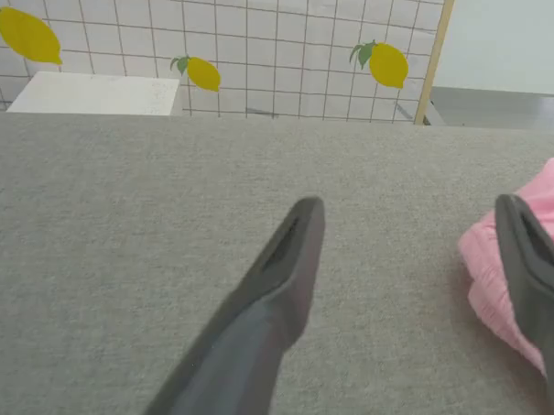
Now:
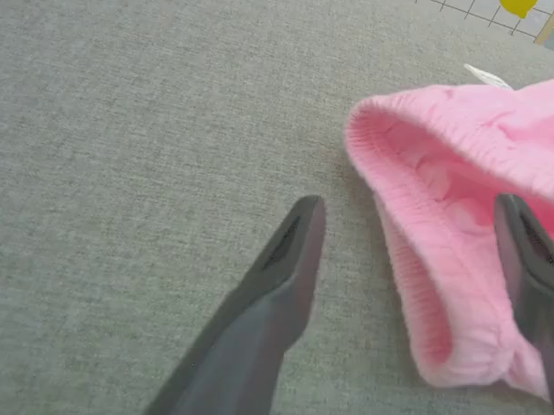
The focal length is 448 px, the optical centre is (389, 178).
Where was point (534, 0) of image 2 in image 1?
[405, 71]
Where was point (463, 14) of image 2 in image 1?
[347, 98]
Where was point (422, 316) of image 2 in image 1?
out of view
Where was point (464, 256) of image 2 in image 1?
hidden
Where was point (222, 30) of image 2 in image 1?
[29, 207]
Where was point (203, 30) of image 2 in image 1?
[11, 212]
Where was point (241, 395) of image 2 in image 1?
on the gripper
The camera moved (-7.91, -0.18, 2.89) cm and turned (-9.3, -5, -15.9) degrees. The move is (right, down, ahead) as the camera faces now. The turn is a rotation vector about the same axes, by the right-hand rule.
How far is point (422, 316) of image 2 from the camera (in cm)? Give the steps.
Match in image 1: out of view, so can't triangulate
Depth by eye ≈ 13.5 cm
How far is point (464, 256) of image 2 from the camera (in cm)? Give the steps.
Match in image 1: hidden, so can't triangulate
Depth by eye ≈ 13.9 cm
